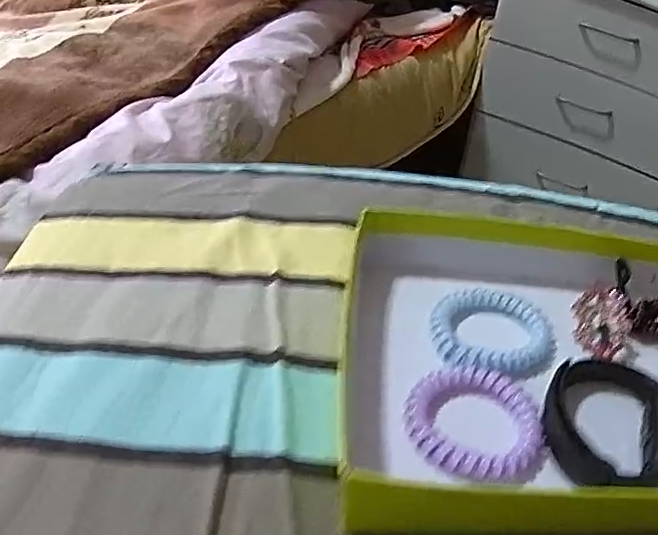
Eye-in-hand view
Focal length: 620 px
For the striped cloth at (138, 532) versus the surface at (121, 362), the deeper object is the surface at (121, 362).
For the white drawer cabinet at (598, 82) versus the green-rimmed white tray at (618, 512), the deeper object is the white drawer cabinet.
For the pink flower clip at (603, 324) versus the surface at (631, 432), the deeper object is the pink flower clip at (603, 324).
